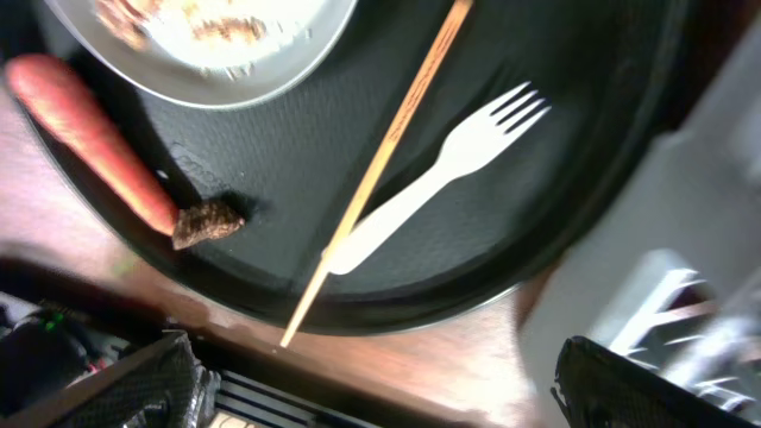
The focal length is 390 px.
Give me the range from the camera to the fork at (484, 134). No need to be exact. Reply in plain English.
As far as I can tell, the fork at (484, 134) is 0.20 m from the camera.
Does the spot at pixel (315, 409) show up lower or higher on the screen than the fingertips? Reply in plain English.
In the image, the spot at pixel (315, 409) appears lower than the fingertips.
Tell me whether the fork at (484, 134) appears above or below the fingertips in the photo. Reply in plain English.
The fork at (484, 134) appears above the fingertips in the photo.
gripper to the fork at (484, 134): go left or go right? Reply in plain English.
The lateral correction needed for the fork at (484, 134) is to the right.
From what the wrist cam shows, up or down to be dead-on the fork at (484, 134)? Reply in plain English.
In image space, the end effector points at the fork at (484, 134) after moving up.
